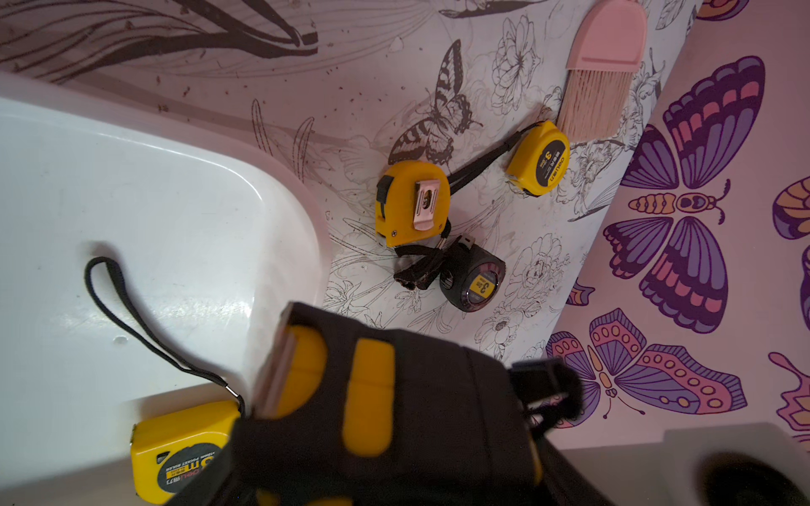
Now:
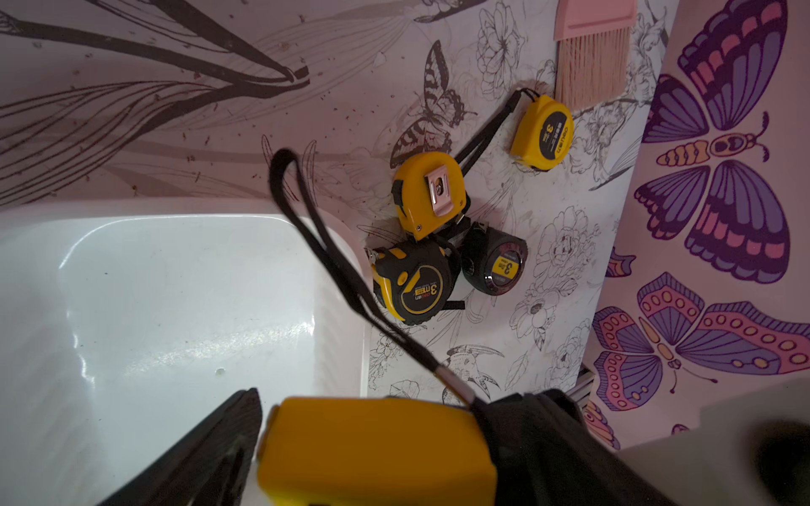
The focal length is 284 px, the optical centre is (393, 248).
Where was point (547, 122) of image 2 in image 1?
[547, 149]
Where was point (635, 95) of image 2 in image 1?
[624, 138]
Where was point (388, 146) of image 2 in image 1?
[390, 140]
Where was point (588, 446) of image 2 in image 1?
on the gripper
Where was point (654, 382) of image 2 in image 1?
[590, 406]
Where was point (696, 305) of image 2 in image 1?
[639, 342]
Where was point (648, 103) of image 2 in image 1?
[632, 148]
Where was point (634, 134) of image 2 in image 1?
[615, 175]
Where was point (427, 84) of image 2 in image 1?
[440, 83]
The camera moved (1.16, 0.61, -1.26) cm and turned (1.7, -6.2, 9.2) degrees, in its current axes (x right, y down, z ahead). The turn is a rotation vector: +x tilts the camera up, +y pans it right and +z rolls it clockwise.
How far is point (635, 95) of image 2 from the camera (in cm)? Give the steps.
Same point in image 1: (624, 138)
Lens distortion: small, but non-square pixels can throw off triangulation
Estimated depth: about 34.1 cm
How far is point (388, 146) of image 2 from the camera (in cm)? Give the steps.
Same point in image 1: (390, 140)
Lens distortion: small
With the camera's turn undone = (390, 140) rotated by (-1.7, 6.2, -9.2) degrees = (404, 149)
Shift in x = 404 - 388 = 16 px
Pixels from centre = 404 - 393 = 11 px
Depth = (focal length * move right - pixels from centre * move ahead) / shift = (284 * 1.16 - 11 * (-1.26)) / 16 = (329.44 - (-13.86)) / 16 = 343.3 / 16 = 21.5 cm
